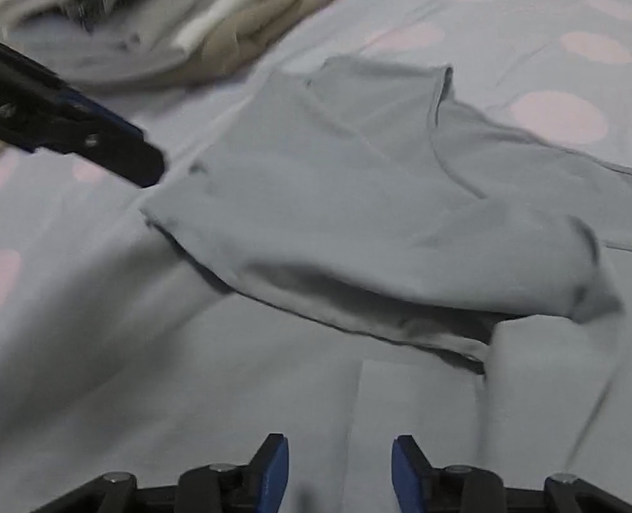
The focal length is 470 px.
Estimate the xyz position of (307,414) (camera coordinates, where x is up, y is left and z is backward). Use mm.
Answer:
(-70, 4, -209)

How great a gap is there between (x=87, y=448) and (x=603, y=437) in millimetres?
254

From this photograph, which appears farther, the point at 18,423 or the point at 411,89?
the point at 411,89

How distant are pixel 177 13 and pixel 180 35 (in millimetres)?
31

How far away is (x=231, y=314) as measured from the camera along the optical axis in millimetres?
254

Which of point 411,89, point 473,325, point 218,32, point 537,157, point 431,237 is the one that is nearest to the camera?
point 473,325

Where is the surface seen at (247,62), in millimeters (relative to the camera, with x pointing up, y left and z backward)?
(190, 67, -441)

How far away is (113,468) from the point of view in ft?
0.690

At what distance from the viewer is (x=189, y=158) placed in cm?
35.6

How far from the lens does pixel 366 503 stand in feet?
0.581

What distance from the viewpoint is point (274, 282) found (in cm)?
25.8

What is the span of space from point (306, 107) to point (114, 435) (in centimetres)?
25.5

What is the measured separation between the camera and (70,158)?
0.415m

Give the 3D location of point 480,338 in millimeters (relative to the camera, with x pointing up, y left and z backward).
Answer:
(-36, -75, -211)

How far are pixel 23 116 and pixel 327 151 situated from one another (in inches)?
8.73

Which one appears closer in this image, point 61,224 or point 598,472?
point 598,472

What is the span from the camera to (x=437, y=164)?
29.4cm

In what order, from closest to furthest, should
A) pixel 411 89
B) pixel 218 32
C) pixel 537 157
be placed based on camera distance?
pixel 537 157
pixel 411 89
pixel 218 32

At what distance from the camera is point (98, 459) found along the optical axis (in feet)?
0.706

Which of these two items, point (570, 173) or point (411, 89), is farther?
point (411, 89)

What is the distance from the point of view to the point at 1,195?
0.420 m

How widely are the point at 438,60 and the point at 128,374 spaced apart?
347 millimetres

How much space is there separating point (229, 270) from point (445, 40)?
311 mm
